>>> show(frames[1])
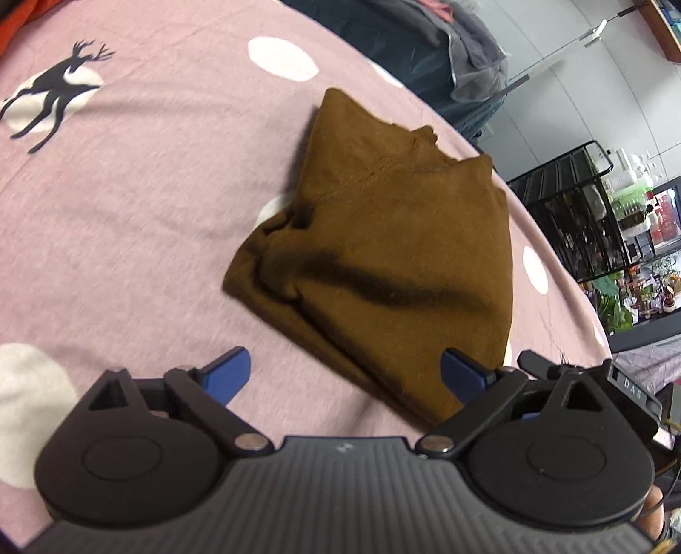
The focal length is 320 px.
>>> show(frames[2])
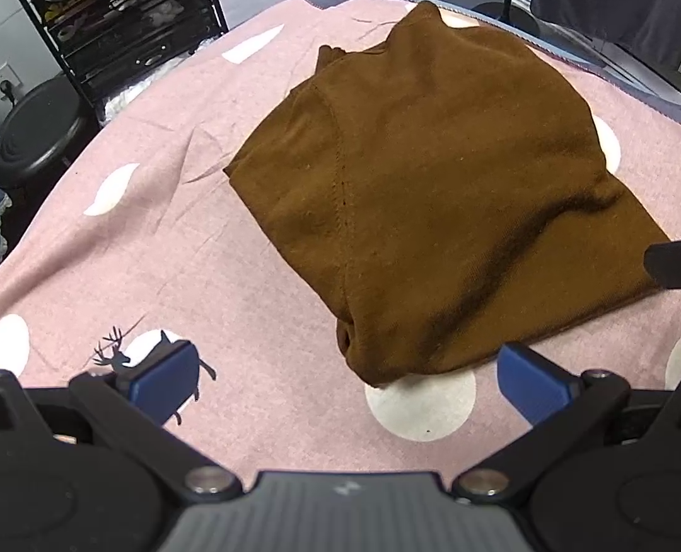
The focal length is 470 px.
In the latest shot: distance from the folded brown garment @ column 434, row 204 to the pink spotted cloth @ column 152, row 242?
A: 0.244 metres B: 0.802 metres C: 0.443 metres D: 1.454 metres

A

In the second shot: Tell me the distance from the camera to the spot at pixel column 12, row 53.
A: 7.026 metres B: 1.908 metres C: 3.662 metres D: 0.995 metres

D

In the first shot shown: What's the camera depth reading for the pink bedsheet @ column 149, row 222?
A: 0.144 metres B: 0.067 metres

A

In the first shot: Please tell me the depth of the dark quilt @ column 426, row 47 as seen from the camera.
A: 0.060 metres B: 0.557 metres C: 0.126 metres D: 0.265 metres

B

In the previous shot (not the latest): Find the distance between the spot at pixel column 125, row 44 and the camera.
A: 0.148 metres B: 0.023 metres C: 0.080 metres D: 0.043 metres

A

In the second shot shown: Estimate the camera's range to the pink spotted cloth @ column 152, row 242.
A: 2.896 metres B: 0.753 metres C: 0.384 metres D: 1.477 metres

C

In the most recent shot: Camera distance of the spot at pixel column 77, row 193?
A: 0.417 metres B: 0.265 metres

A

